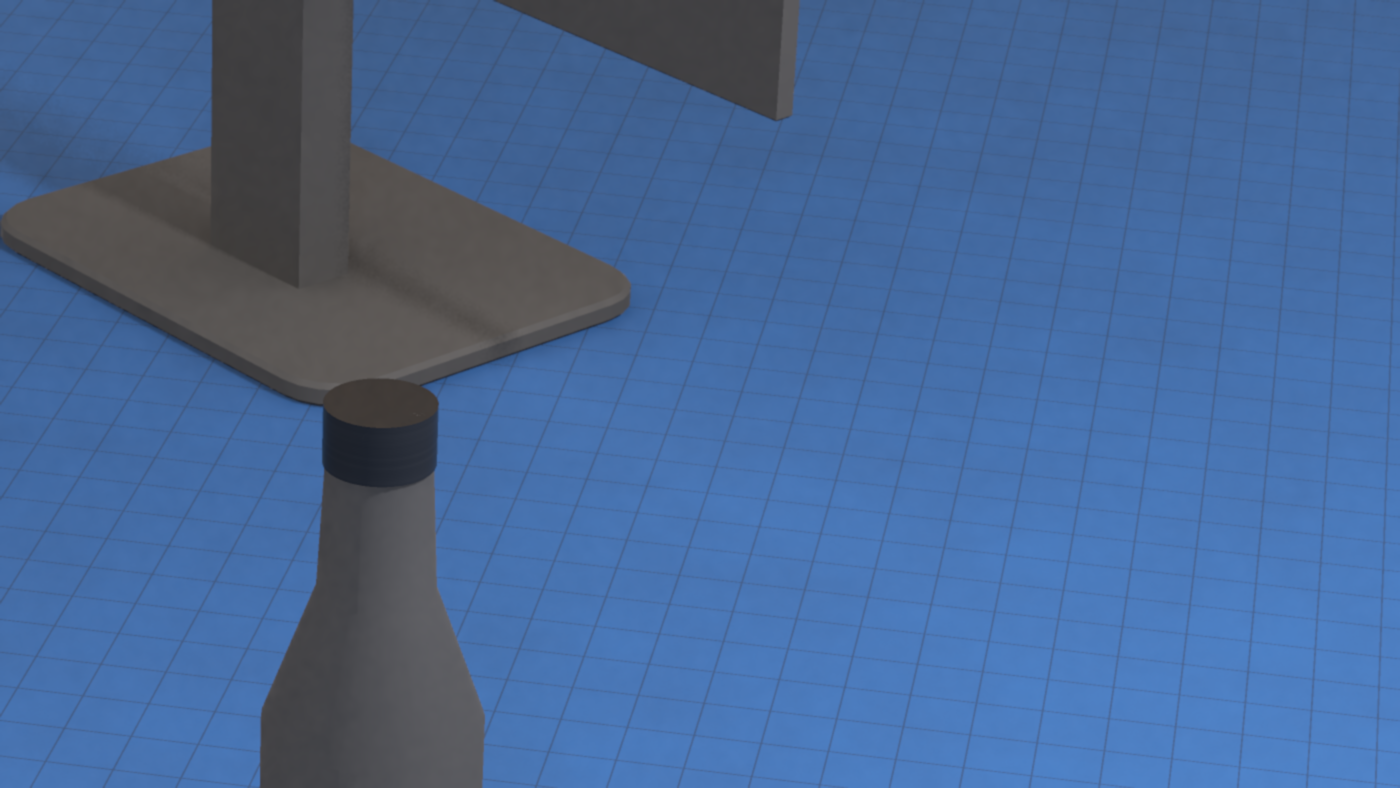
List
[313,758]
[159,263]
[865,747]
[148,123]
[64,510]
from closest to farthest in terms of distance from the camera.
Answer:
[313,758] → [865,747] → [64,510] → [159,263] → [148,123]

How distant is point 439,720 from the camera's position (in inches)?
47.58

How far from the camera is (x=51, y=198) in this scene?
186.1cm

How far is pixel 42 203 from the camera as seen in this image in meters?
1.856

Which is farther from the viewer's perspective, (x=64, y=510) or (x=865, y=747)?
(x=64, y=510)

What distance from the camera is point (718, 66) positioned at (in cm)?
162.2

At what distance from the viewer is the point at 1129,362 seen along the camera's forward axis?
179.5 cm

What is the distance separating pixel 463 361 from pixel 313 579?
179 mm

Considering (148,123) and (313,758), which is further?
(148,123)

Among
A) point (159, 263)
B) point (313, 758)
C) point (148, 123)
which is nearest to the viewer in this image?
point (313, 758)

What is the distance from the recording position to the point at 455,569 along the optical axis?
5.274 feet

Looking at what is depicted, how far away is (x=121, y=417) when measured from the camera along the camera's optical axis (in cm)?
170.4

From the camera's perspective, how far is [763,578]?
161.3 centimetres

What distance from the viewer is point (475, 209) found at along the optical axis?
1874 millimetres

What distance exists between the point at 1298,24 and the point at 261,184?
583 mm

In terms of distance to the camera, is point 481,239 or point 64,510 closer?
point 64,510

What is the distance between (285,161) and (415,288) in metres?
0.072

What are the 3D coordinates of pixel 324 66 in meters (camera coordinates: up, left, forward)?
(0.126, 0.144, 1.761)

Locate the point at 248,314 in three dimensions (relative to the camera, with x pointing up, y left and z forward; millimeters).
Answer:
(31, 174, 1769)

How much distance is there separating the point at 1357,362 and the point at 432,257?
36.8cm

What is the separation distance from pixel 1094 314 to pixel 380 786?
0.689 metres

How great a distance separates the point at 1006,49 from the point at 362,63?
29.6cm

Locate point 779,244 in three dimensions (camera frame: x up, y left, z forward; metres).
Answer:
(0.061, -0.033, 1.883)
